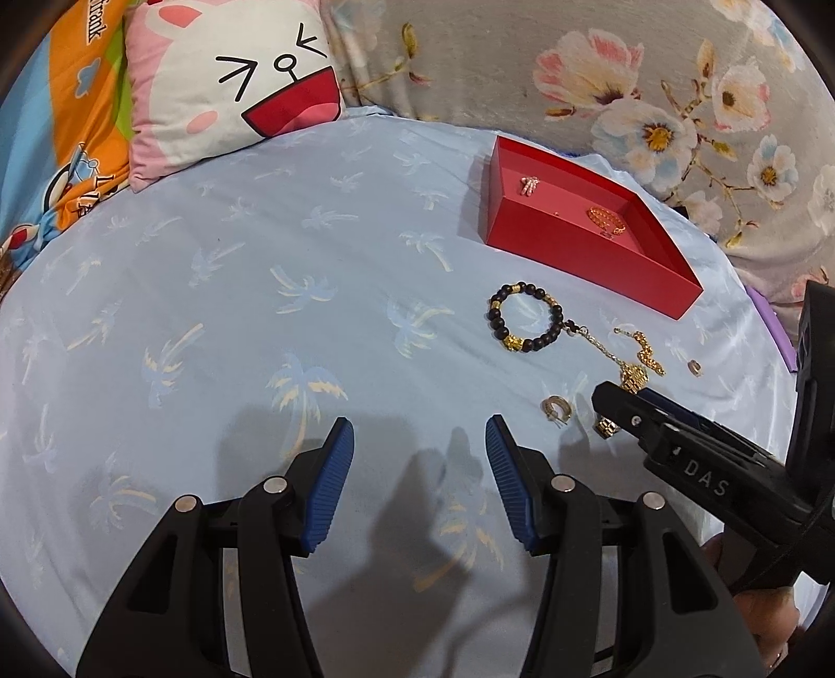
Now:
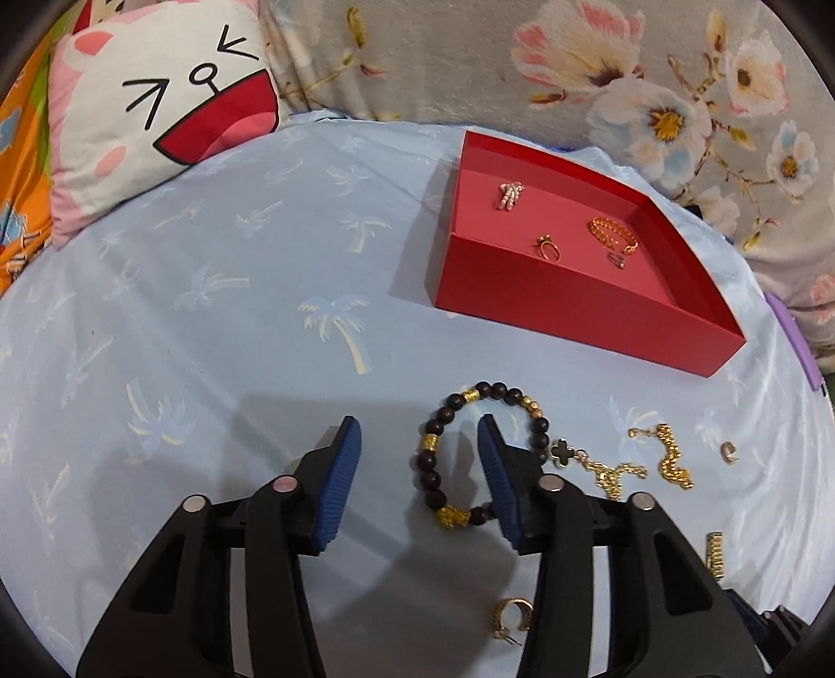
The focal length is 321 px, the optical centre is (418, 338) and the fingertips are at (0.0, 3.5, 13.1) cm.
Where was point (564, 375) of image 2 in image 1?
[570, 291]
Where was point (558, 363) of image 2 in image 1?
[566, 285]
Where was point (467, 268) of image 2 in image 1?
[509, 221]
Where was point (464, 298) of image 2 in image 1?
[507, 240]
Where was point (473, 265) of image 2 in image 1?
[513, 219]
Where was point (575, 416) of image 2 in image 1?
[578, 312]
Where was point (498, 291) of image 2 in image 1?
[529, 236]
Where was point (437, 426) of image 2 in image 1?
[499, 298]
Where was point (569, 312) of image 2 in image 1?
[573, 253]
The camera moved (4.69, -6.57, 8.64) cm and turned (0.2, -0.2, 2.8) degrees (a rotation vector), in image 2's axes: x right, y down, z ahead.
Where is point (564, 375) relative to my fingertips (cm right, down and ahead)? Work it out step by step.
Same point in image 1: (570, 291)
Lens distortion: too large to triangulate
Estimated depth ≈ 16.3 cm
Right of the camera ≈ 8.1 cm
Down from the camera ≈ 2.0 cm
From the fingertips = (right, down, depth) - fingertips = (8.1, 2.0, 16.3) - (0.0, 3.5, 13.1) = (8.1, -1.5, 3.2) cm
If I closed now, would that point be between the fingertips? no
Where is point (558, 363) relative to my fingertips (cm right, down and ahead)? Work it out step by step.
Same point in image 1: (566, 285)
Lens distortion: too large to triangulate
Estimated depth ≈ 16.8 cm
Right of the camera ≈ 7.9 cm
Down from the camera ≈ 1.4 cm
From the fingertips = (right, down, depth) - fingertips = (7.9, 1.4, 16.8) - (0.0, 3.5, 13.1) = (7.9, -2.1, 3.7) cm
If I closed now, would that point be between the fingertips? no
